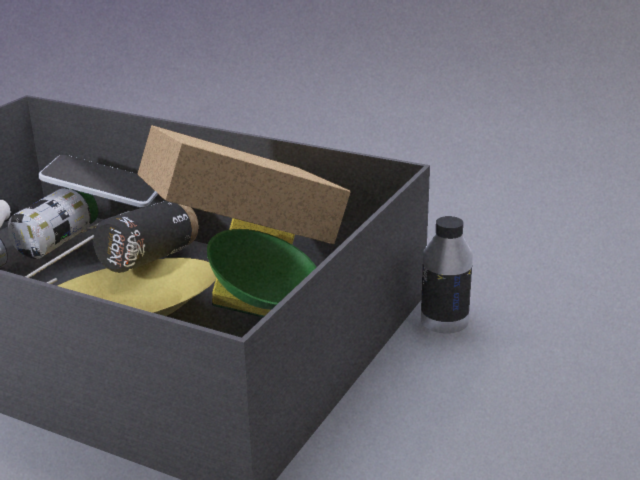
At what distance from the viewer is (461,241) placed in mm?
1011

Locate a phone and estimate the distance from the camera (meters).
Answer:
(98,180), 1.174 meters

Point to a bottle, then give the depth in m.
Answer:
(446, 278), 1.013 m

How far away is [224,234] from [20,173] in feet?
1.463

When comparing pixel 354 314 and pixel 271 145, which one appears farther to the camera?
pixel 271 145

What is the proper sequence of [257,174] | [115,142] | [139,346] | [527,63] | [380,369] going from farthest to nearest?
[527,63], [115,142], [380,369], [257,174], [139,346]

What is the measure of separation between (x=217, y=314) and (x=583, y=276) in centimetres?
45.6

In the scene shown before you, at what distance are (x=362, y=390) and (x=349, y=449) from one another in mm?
93

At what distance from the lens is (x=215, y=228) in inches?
48.27

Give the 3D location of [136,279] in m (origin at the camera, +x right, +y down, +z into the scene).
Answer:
(-0.226, 0.049, 1.141)

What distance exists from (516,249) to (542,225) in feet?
0.280

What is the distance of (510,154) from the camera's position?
1.518 metres

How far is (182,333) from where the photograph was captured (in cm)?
75.7

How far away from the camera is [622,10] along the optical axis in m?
2.376

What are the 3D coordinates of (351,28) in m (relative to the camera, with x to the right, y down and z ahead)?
(0.077, -0.516, 2.260)

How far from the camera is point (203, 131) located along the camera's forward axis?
3.830 ft

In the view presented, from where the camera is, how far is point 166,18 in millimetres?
2382

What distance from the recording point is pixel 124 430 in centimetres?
84.6

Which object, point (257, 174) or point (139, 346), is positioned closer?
point (139, 346)
